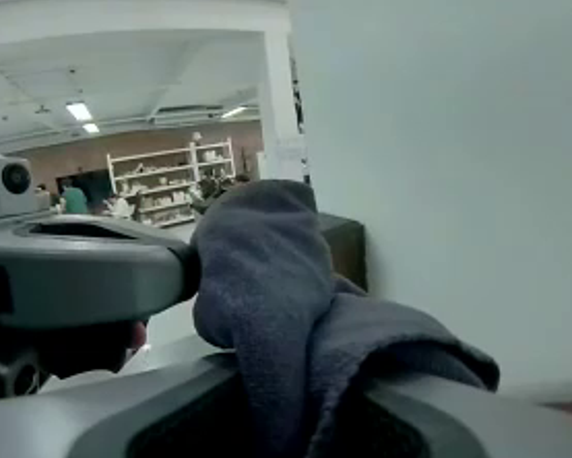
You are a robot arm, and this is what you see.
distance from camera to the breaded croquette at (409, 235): not in the image
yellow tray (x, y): no yellow tray visible
